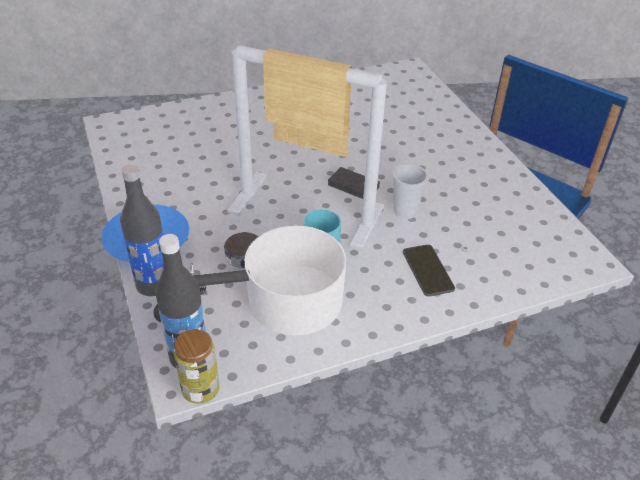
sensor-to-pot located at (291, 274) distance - 1.5 m
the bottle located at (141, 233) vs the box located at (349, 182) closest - the bottle
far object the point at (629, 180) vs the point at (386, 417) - the point at (629, 180)
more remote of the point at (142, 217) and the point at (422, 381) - the point at (422, 381)
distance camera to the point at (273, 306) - 1.3 m
